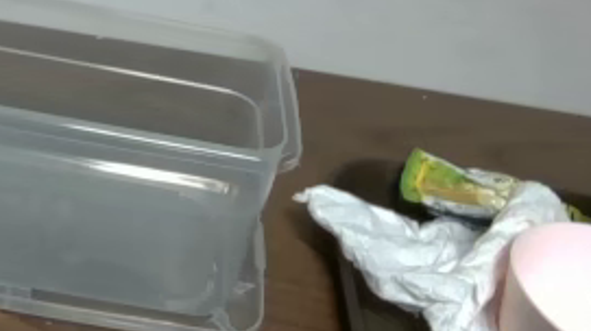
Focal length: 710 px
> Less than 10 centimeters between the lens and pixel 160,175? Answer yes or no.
no
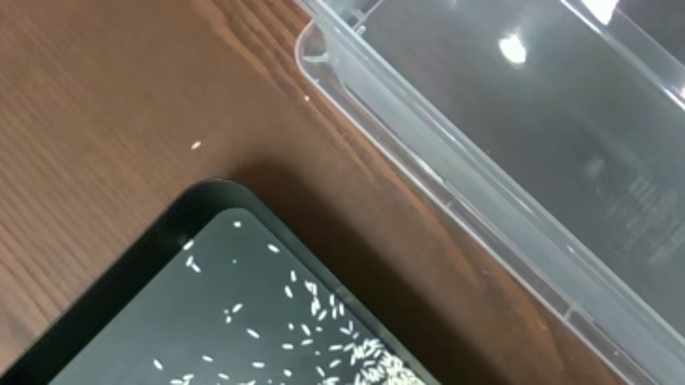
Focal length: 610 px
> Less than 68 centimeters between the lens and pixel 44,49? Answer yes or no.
yes
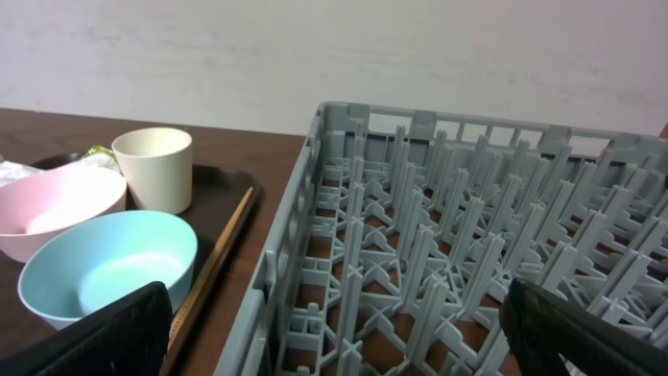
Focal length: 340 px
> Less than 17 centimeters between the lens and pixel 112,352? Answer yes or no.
yes
